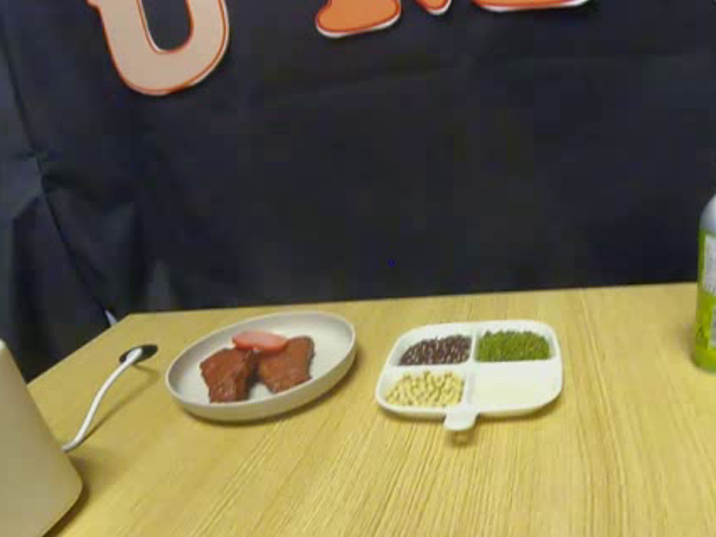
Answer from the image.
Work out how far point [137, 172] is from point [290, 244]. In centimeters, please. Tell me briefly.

Around 36.8 centimeters, point to point.

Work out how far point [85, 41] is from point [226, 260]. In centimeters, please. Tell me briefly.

Around 58.1 centimeters, point to point.

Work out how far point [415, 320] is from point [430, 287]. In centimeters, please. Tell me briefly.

Around 19.0 centimeters, point to point.

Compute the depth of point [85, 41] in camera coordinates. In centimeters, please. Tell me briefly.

It's roughly 89.5 centimeters from the lens.

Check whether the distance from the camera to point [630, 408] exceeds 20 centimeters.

yes

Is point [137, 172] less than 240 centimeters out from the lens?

yes

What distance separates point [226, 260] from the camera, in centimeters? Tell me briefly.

Close to 98.7 centimeters.

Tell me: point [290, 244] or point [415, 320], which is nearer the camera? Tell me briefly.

The nearer one is point [415, 320].

